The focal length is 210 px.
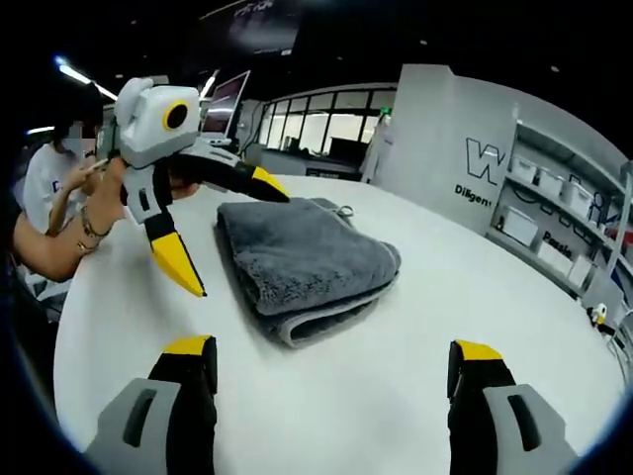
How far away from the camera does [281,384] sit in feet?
0.387

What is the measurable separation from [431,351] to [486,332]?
11.0 centimetres

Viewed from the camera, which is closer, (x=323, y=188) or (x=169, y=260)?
(x=169, y=260)

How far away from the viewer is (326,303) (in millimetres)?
170

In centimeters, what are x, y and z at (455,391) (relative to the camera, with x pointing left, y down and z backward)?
(-5.8, 6.6, -6.4)

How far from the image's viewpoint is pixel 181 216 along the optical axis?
309 millimetres

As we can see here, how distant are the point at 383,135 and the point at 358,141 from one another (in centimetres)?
140.7

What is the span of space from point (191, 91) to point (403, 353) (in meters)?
0.301

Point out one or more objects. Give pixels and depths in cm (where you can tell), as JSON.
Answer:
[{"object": "towel", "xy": [302, 257], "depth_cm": 18.8}, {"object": "person", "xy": [49, 178]}]

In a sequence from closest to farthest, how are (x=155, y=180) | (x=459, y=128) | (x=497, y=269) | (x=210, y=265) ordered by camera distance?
1. (x=155, y=180)
2. (x=210, y=265)
3. (x=497, y=269)
4. (x=459, y=128)

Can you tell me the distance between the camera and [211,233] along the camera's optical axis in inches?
11.06

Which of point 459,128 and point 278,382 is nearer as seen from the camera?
point 278,382

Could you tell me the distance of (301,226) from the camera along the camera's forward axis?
259mm

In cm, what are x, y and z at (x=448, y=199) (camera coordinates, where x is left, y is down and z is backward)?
(-151.9, -58.1, -226.9)

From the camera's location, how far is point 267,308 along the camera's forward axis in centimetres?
13.7

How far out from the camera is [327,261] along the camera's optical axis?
7.31 inches

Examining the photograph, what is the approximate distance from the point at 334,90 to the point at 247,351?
5124mm

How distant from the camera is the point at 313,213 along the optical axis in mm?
292
